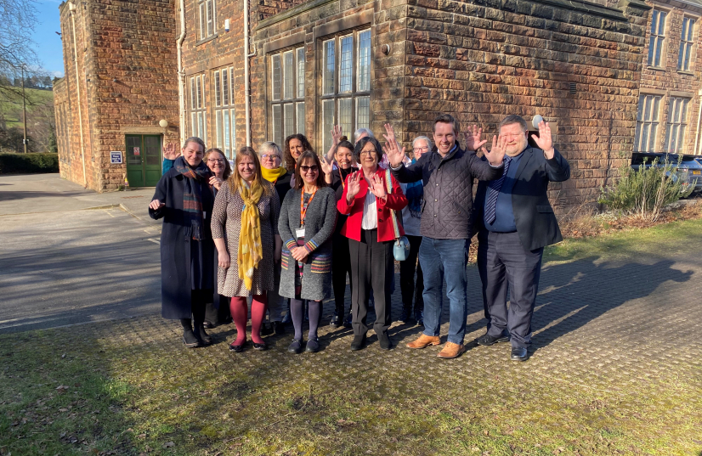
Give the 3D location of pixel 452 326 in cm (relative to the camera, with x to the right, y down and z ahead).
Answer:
(87, 84, 439)

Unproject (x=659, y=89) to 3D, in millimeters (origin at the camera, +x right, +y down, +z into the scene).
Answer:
(12255, -5495, 20328)

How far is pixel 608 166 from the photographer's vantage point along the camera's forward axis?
1102cm

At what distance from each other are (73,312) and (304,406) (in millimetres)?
3419

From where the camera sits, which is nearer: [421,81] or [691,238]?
[421,81]

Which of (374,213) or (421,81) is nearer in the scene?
(374,213)

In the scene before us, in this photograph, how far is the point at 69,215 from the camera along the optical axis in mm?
13402

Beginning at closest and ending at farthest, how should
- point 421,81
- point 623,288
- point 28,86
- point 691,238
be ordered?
point 623,288 < point 421,81 < point 691,238 < point 28,86

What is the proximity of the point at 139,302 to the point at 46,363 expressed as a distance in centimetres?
182

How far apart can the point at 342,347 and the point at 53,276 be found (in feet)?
15.8

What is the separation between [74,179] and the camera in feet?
83.3

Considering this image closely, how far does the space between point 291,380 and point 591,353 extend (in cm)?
259

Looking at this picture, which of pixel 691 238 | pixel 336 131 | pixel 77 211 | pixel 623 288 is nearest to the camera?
pixel 336 131

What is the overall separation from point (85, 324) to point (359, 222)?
2.99 metres

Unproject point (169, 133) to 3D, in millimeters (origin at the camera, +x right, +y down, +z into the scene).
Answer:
(-6765, -3517, 19080)

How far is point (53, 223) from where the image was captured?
12.0 meters

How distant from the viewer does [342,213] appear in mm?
4429

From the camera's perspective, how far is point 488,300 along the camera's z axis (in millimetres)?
4714

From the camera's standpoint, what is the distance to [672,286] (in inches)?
258

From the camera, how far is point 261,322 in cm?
460

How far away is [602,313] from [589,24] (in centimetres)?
685

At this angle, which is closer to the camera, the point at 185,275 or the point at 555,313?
the point at 185,275

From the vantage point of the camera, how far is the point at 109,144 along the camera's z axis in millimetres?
18421
